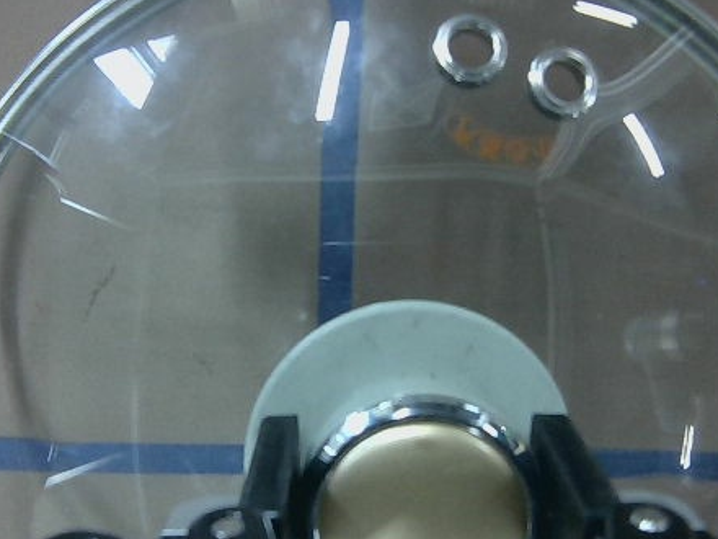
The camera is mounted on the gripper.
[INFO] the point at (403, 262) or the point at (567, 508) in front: The point at (567, 508)
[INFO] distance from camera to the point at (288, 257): 0.228m
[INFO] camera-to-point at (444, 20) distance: 0.198m
